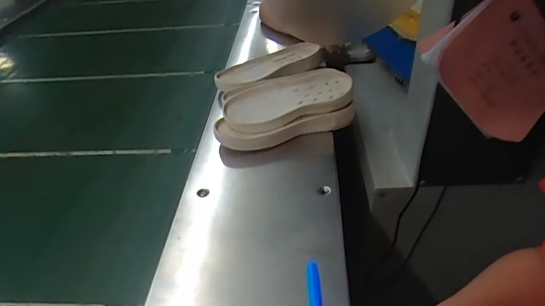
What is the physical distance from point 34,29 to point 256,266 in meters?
1.094

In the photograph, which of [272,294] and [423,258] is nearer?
[272,294]

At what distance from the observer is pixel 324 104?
0.671 meters

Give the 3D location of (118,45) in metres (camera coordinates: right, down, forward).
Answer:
(-0.466, -0.324, 1.182)

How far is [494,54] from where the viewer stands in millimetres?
460

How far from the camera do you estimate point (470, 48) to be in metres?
0.449

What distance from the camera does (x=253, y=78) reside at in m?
0.795

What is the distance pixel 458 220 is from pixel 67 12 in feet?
4.062

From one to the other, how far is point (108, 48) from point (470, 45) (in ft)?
3.487

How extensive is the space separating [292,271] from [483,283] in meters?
0.205

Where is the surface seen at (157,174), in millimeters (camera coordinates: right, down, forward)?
(-202, 38, 687)

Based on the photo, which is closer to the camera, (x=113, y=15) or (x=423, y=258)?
(x=423, y=258)

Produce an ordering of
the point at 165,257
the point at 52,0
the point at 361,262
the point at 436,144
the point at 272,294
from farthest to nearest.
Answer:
the point at 52,0 → the point at 361,262 → the point at 436,144 → the point at 165,257 → the point at 272,294

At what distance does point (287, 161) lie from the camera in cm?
66.3

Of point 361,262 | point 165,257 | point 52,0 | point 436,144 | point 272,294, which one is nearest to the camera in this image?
point 272,294

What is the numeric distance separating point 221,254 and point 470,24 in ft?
1.304

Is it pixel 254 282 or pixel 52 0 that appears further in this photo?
pixel 52 0

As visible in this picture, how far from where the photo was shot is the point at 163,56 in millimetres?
1267

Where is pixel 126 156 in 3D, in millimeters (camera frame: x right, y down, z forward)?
(-263, 7, 708)

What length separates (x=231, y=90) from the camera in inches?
29.90

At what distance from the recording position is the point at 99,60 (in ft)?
4.122

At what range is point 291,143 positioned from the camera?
0.669 m

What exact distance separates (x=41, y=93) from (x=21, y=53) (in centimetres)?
36.4
